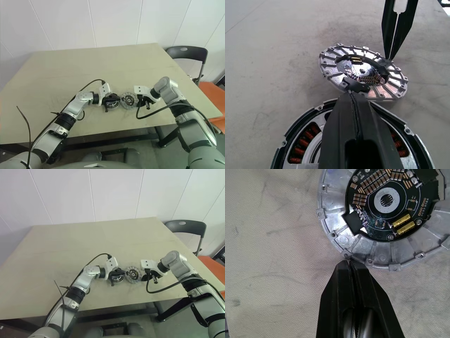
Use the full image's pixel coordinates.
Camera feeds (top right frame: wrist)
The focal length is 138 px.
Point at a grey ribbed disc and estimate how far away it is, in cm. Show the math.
Position in the image: (330, 63)
Edge pixels: (318, 58), (407, 85)
Size in the image = √((407 − 318)² + (85 − 58)²) = 93 px
Physical size ≈ 9.4 cm
Distance from the camera = focal length × physical size ÷ size in the image = 138 × 9.4 ÷ 93 = 13.9 cm
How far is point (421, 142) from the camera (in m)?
0.096
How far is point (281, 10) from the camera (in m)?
0.288
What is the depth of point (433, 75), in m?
0.147
